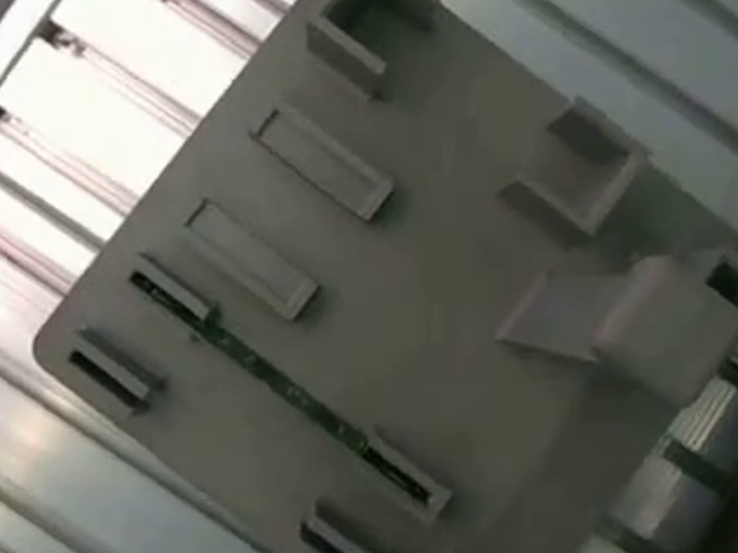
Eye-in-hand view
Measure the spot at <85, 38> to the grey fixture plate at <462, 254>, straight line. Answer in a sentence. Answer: In the real scene, the spot at <85, 38> and the grey fixture plate at <462, 254> are separated by 17.2 cm, point to point.
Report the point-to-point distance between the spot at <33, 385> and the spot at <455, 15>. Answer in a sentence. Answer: The spot at <455, 15> lies at a distance from the spot at <33, 385> of about 22.1 cm.
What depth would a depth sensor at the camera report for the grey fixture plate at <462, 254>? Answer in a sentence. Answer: Judging by eye, the grey fixture plate at <462, 254> is 36.2 cm from the camera.
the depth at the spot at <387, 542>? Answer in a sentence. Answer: The estimated depth of the spot at <387, 542> from the camera is 36.1 cm.
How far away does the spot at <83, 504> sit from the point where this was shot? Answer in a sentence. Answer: The camera is separated from the spot at <83, 504> by 36.2 cm.
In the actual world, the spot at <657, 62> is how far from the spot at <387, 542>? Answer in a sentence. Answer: The straight-line distance between the spot at <657, 62> and the spot at <387, 542> is 21.9 cm.
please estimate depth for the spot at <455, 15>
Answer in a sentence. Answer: From the lens, the spot at <455, 15> is about 36.4 cm away.
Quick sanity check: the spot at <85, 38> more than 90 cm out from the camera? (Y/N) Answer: N
